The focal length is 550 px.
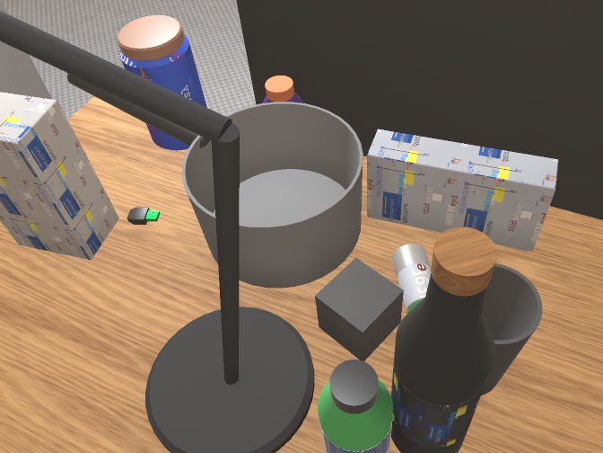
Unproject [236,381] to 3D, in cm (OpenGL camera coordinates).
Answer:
(-5.4, -12.8, -46.0)

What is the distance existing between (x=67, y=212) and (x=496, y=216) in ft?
1.34

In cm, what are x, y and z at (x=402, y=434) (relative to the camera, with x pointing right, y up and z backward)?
(7.4, -15.2, -40.2)

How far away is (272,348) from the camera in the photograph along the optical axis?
479 millimetres

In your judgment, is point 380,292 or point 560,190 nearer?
point 380,292

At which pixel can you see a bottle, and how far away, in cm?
(444, 348), 30.2 cm

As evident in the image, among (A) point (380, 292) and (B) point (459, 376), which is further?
(A) point (380, 292)

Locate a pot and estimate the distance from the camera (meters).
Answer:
(276,187), 0.623 meters

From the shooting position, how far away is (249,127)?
58.8 centimetres

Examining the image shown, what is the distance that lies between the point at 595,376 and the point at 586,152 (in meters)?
0.58

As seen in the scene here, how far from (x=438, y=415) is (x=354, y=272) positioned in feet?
0.52

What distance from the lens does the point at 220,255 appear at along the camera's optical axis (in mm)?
302

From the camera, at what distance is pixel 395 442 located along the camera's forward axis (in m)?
0.43

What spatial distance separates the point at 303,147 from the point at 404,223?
13.9cm

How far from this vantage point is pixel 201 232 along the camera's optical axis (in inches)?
23.45

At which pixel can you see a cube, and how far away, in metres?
(359,308), 0.455 metres

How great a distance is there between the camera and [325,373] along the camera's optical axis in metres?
0.48

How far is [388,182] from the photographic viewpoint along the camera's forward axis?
53.6 centimetres

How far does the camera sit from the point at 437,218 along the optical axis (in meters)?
0.55

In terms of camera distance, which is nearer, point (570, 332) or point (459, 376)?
point (459, 376)
